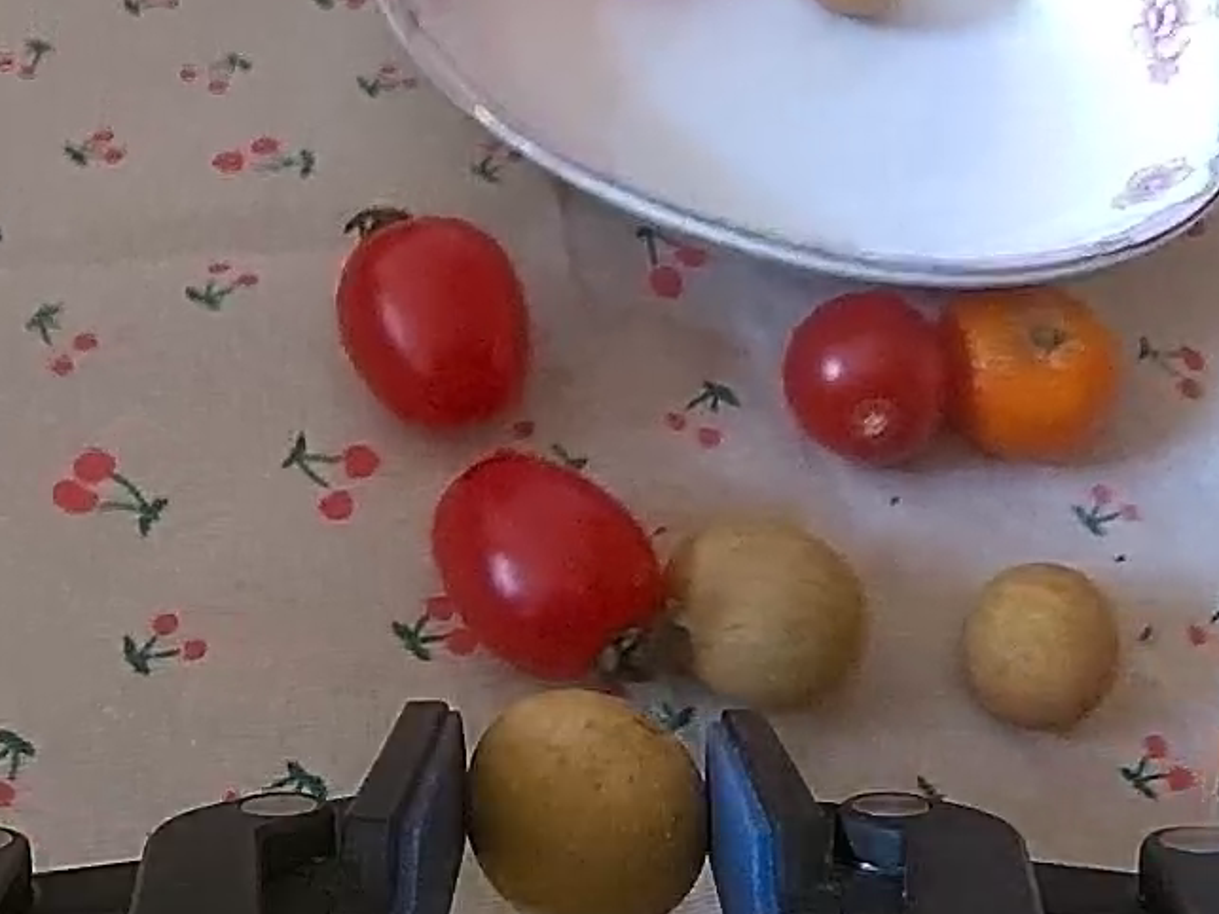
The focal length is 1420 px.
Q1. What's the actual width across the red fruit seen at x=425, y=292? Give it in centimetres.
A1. 2.9 cm

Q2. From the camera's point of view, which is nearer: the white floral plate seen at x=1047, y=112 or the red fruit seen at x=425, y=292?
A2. The red fruit

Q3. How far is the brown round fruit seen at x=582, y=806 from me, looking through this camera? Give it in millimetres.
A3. 136 mm

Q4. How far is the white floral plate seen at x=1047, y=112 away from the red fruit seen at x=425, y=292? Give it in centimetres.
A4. 15.0 cm

